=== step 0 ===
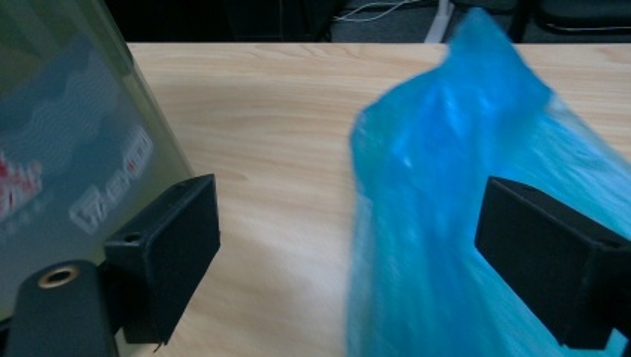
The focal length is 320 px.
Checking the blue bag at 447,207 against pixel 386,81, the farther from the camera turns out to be pixel 386,81.
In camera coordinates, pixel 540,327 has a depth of 132 millimeters.
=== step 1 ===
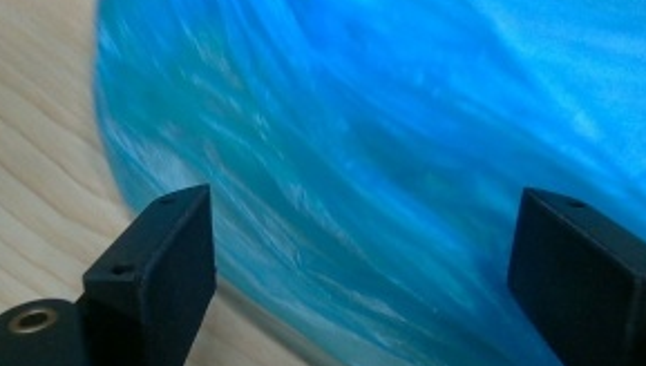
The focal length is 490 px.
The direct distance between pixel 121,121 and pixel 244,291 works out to 62 millimeters.
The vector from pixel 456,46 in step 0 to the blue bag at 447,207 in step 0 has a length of 122 millimeters.
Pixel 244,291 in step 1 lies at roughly 112 millimeters from the camera.
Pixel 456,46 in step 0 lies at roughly 211 millimeters from the camera.
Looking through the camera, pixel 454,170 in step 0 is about 161 millimeters away.
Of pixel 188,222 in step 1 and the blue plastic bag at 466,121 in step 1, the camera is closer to pixel 188,222 in step 1.
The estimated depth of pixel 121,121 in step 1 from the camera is 135 millimeters.
